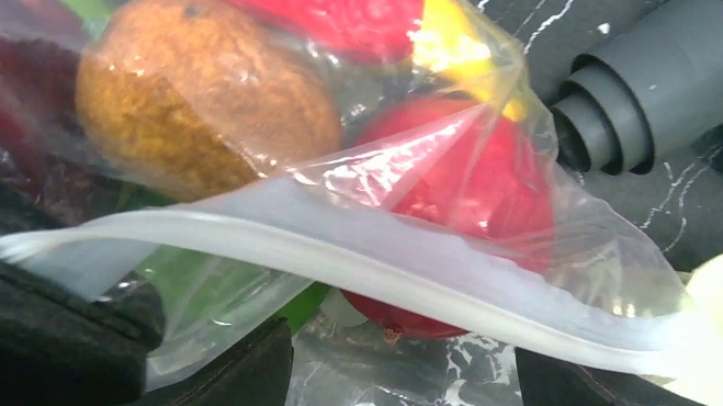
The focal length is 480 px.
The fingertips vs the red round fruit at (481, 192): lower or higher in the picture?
lower
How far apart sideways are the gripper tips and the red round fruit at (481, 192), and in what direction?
1.0 inches right
